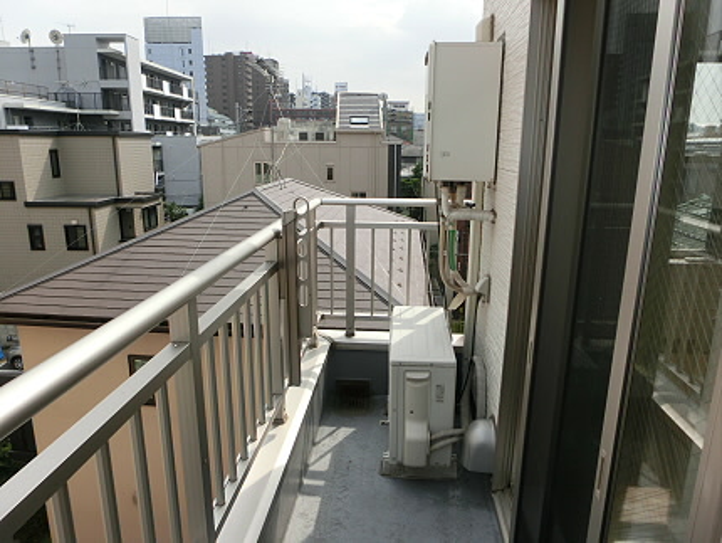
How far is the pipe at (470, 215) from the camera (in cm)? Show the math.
Edges: (445, 215), (495, 217)
Actual size ~ 25.6 cm
Size in the image = sqrt((495 - 445)**2 + (217 - 215)**2) = 50 px
Focal length ~ 500 px
Distance = focal length * actual size / size in the image = 500 * 25.6 / 50 = 256.0 cm
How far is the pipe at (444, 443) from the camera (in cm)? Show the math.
Edges: (429, 446), (463, 435)
Actual size ~ 16.7 cm
Size in the image = sqrt((463 - 429)**2 + (446 - 435)**2) = 36 px
Distance = focal length * actual size / size in the image = 500 * 16.7 / 36 = 231.9 cm
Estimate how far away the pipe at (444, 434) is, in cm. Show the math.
Edges: (430, 437), (463, 431)
Actual size ~ 15.6 cm
Size in the image = sqrt((463 - 430)**2 + (437 - 431)**2) = 34 px
Distance = focal length * actual size / size in the image = 500 * 15.6 / 34 = 229.4 cm
